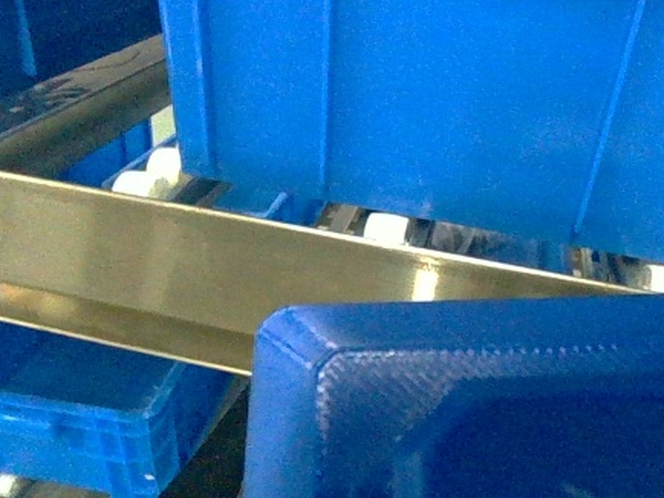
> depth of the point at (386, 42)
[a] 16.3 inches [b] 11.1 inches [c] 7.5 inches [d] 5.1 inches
[b] 11.1 inches
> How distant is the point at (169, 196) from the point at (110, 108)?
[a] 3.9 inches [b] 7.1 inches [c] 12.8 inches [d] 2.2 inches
[a] 3.9 inches
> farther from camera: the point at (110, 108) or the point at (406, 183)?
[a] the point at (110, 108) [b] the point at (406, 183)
[a] the point at (110, 108)
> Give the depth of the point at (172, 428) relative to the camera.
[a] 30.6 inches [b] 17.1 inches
[a] 30.6 inches
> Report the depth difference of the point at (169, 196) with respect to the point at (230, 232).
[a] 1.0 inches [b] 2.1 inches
[b] 2.1 inches
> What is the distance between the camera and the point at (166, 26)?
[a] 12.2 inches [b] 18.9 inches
[a] 12.2 inches
